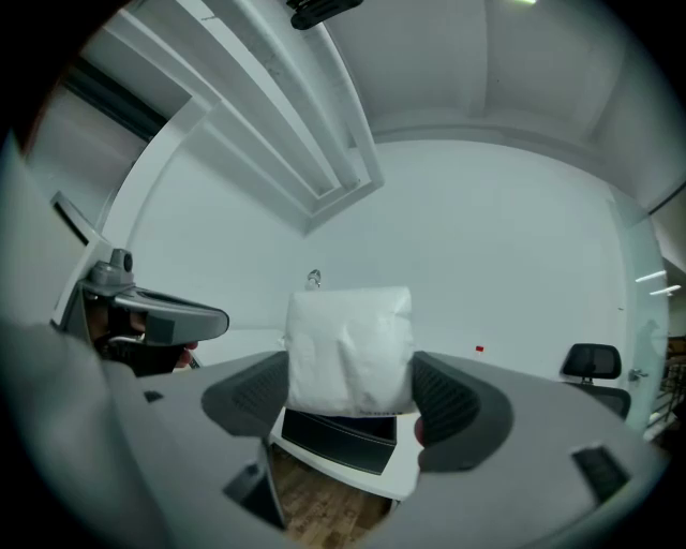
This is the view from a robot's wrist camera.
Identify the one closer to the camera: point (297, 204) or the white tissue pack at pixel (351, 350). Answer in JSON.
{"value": "white tissue pack at pixel (351, 350)"}
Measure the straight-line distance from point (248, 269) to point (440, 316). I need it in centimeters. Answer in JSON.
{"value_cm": 103.9}
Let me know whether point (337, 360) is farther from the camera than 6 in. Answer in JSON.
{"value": false}
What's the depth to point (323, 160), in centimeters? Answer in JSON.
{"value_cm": 104.9}
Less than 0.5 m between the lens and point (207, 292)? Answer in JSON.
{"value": false}
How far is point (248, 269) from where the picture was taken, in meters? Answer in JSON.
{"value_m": 0.831}
